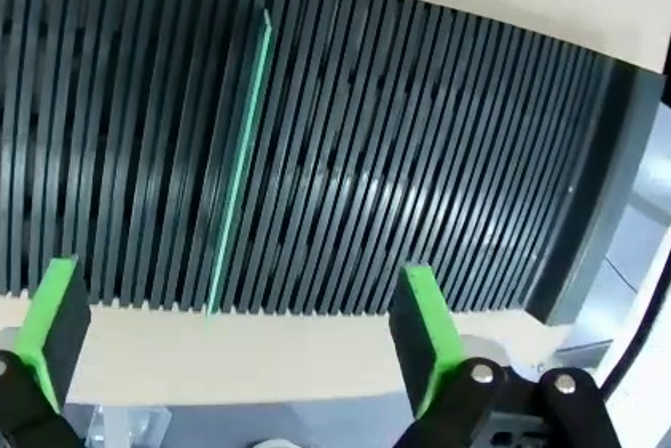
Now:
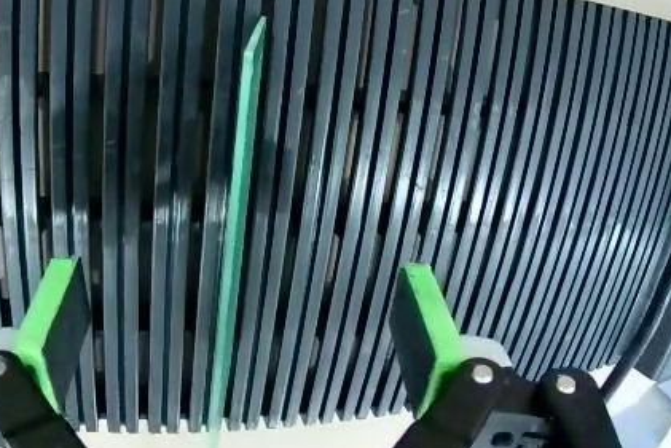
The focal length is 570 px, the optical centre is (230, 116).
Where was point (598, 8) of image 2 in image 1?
[503, 27]
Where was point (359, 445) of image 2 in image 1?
[305, 353]
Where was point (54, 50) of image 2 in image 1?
[126, 19]
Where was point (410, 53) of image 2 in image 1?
[360, 45]
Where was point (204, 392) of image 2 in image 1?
[195, 281]
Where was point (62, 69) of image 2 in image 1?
[130, 32]
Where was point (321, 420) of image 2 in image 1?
[278, 316]
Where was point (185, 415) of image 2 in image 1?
[178, 301]
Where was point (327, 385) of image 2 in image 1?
[285, 285]
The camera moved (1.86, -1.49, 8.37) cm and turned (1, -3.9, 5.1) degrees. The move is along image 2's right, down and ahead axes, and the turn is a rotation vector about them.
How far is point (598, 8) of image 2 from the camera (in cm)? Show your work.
In image 1: (503, 27)
Lens distortion: too large to triangulate
Depth by eye ≈ 18.1 cm
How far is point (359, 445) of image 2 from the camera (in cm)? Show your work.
In image 1: (305, 353)
Lens distortion: too large to triangulate
Depth by eye ≈ 24.9 cm
